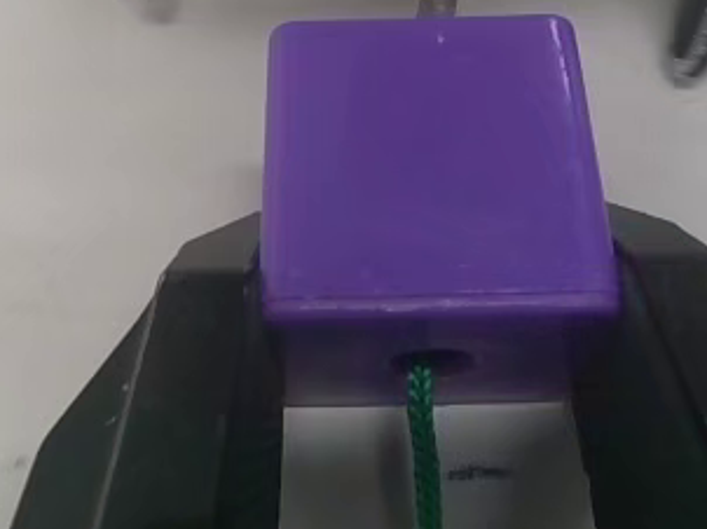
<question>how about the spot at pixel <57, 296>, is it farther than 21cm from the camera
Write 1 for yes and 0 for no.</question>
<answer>0</answer>
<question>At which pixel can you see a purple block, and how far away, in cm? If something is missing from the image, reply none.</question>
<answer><438, 188>, 7.8cm</answer>
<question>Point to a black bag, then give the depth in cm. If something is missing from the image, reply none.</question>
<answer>none</answer>
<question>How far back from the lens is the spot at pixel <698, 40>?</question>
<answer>Approximately 10.2cm</answer>
